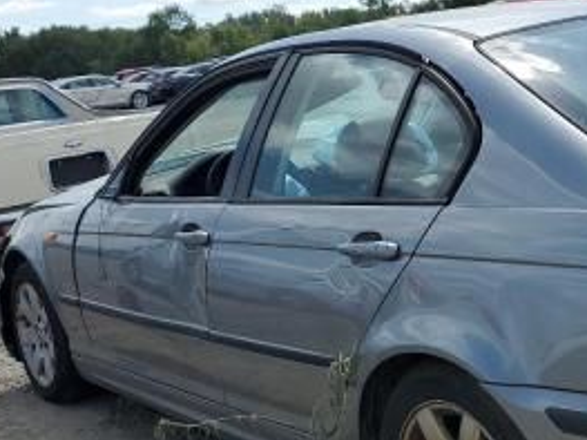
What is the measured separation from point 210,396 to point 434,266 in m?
1.42

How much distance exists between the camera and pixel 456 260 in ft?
9.24

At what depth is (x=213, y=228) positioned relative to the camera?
390cm

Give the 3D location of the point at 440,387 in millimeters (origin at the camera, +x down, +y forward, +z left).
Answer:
(420, 2859, -368)

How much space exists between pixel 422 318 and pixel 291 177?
0.94 meters

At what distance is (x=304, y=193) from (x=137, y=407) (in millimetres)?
2204

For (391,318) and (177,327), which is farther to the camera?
(177,327)

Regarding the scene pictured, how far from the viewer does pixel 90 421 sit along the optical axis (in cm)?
533

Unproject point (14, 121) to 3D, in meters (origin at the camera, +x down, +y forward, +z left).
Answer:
(-0.80, 9.72, 2.24)

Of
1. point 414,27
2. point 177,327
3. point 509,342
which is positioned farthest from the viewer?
point 177,327

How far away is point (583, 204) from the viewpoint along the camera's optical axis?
254 centimetres

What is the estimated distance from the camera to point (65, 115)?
977 cm

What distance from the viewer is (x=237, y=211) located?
3793mm

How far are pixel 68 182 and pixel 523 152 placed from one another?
5.80m

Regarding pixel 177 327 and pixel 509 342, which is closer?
pixel 509 342

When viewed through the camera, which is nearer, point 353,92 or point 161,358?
point 353,92

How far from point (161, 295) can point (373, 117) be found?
1242 mm

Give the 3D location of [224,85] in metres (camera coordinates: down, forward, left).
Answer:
(-0.48, 4.21, 0.24)

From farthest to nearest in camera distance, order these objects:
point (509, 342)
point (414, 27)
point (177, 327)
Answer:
point (177, 327)
point (414, 27)
point (509, 342)

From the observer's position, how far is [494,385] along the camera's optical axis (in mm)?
2636

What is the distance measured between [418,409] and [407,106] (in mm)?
859

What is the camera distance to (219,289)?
382 centimetres

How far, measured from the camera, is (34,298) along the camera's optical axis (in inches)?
218
